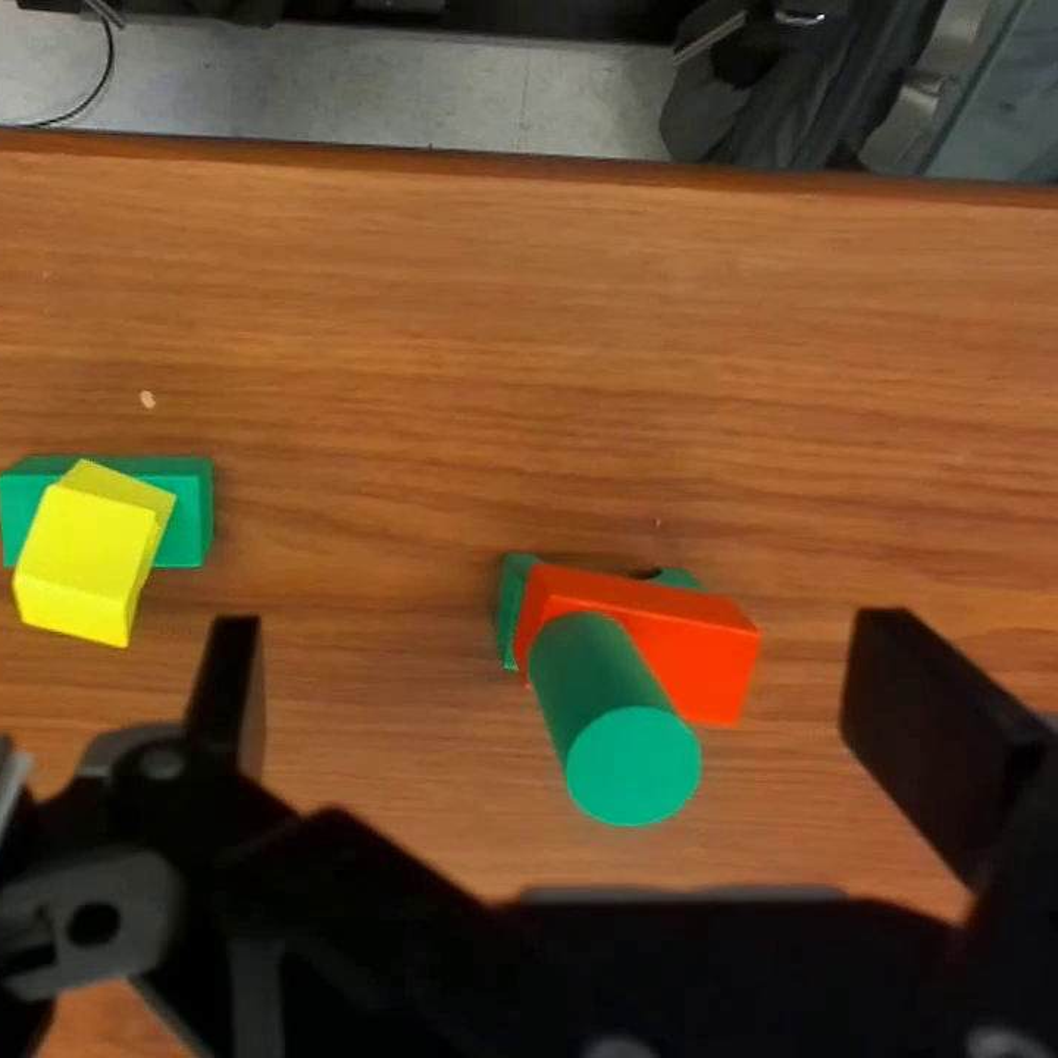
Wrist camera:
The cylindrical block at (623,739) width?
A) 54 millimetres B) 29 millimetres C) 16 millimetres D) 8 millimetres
B)

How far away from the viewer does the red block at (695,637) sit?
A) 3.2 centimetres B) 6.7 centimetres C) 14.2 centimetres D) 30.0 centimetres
D)

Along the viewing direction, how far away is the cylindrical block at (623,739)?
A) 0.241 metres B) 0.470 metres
A)

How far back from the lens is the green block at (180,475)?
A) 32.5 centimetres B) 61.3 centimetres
A)

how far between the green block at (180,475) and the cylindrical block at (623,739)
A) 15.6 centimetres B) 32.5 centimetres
A)

